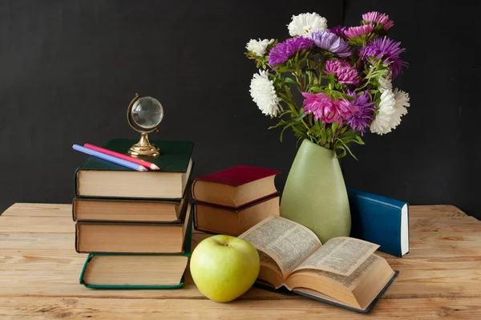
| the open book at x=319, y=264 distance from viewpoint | 0.92 m. |
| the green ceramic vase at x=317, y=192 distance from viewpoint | 1.04 m. |
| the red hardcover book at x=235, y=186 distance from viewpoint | 1.07 m. |
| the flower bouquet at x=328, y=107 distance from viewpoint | 0.94 m. |
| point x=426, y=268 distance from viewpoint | 1.01 m. |
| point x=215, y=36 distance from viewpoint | 1.44 m. |
